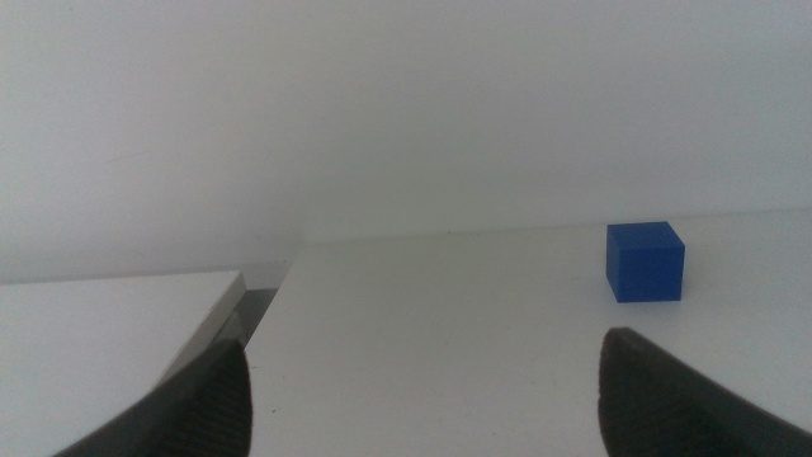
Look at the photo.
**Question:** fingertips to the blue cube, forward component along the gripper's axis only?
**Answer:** Around 327 mm

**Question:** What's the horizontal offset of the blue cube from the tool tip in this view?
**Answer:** 190 mm to the right

